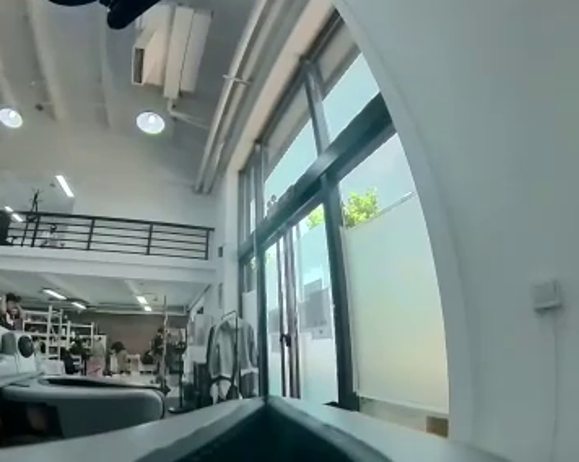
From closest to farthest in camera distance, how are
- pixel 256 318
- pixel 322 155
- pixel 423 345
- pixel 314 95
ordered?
pixel 423 345 → pixel 322 155 → pixel 314 95 → pixel 256 318

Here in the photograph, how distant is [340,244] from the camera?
195.3cm

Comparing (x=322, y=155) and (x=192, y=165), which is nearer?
(x=322, y=155)

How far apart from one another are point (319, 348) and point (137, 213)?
461.3cm

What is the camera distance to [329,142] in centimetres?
239.3

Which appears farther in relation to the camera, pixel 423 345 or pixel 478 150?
pixel 423 345

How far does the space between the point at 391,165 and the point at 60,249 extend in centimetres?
533.4

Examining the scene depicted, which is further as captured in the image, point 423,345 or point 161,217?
point 161,217

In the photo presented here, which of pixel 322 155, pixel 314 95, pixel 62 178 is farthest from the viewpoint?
pixel 62 178

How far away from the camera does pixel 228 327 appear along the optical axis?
9.418 feet

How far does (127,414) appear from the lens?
0.309ft

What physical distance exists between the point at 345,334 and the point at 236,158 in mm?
3944

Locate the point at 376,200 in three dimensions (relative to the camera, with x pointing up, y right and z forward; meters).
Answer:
(0.219, 0.606, 1.703)

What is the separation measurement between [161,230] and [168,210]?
0.50 meters

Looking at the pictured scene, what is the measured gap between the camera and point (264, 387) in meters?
2.65

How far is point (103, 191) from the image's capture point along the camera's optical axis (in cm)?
443.7

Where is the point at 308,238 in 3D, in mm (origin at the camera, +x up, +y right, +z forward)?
(-69, 185, 2425)

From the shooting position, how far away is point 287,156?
3.22m

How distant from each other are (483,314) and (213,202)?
5480 mm

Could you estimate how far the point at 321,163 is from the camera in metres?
2.22

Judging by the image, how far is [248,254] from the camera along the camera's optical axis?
3930 millimetres

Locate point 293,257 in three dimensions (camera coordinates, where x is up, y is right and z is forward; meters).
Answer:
(-0.283, 0.045, 2.607)

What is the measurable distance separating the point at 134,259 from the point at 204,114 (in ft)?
10.02
